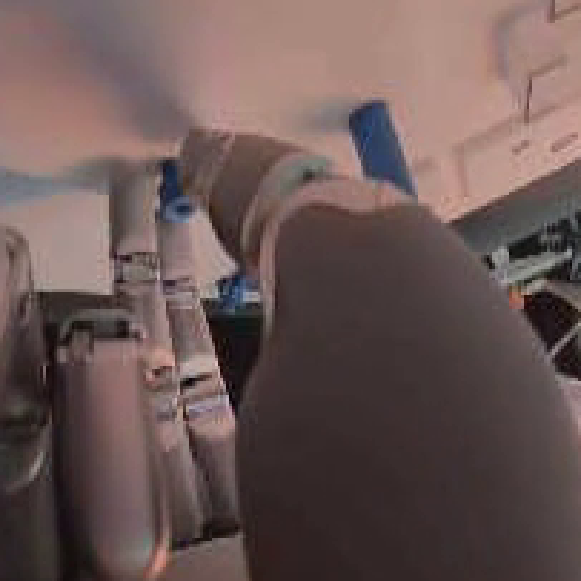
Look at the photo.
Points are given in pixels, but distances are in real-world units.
Question: Please estimate how far the point at (x=150, y=113) lies from the point at (x=38, y=227). A rough figure will do. Reply in plain English.
Answer: Around 7 centimeters, point to point.

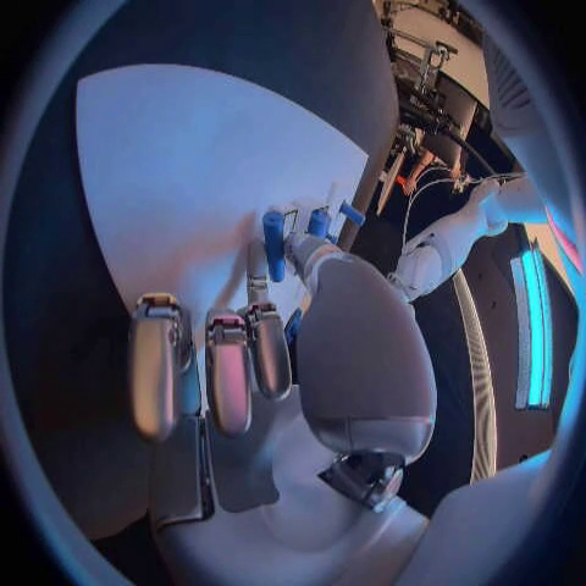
Question: Please estimate how far the point at (x=186, y=302) lies from the point at (x=412, y=252). A rough figure will do. Reply in plain English.
Answer: Around 45 centimeters, point to point.

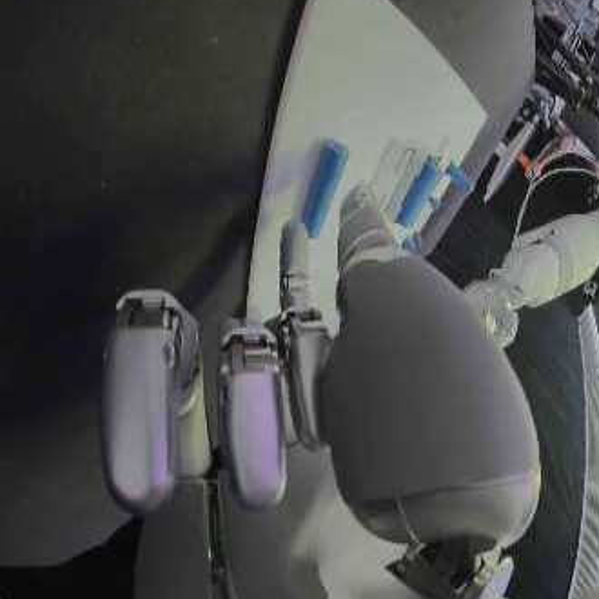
Question: Please estimate how far the blue bar at (x=324, y=187) lies from the point at (x=378, y=91). A rough figure will do. Reply in plain English.
Answer: Around 6 centimeters, point to point.

